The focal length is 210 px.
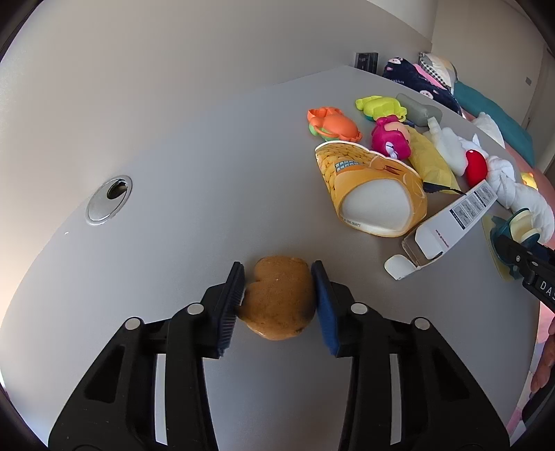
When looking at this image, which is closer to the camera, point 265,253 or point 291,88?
point 265,253

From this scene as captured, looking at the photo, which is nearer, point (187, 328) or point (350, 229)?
point (187, 328)

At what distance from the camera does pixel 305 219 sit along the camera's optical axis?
0.150 m

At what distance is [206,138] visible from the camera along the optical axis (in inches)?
8.42

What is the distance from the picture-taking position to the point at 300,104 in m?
0.261

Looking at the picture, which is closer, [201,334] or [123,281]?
[201,334]

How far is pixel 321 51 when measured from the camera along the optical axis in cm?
33.5

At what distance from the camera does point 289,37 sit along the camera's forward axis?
260 mm

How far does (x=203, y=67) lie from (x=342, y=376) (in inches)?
12.77

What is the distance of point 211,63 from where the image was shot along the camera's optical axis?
207mm

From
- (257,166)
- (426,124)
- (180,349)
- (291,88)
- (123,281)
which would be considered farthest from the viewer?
(291,88)

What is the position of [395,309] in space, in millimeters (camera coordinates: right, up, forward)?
(72, -54, 110)

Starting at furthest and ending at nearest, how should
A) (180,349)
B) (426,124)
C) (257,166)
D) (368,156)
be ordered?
(426,124)
(257,166)
(368,156)
(180,349)

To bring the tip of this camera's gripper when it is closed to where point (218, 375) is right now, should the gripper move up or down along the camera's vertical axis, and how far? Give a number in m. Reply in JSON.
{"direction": "down", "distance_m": 0.049}

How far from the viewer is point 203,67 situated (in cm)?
20.3

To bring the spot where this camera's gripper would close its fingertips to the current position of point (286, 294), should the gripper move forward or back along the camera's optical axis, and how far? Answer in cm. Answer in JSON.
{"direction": "back", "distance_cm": 3.6}

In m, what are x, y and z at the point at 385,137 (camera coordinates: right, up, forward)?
(0.095, 0.075, 0.165)

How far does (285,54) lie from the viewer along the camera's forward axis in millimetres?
281

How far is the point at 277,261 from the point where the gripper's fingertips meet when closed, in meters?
0.025

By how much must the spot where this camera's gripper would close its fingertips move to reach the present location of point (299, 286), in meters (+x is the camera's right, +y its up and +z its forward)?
(0.010, 0.004, -0.031)

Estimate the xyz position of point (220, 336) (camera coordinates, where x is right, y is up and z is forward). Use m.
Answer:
(-0.021, -0.042, 0.068)

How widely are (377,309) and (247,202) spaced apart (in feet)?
0.382

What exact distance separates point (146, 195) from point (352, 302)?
0.182 metres

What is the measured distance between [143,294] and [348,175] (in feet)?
0.492

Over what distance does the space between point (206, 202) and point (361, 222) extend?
0.114 metres

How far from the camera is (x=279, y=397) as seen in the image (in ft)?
0.276

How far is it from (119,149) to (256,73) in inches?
8.75
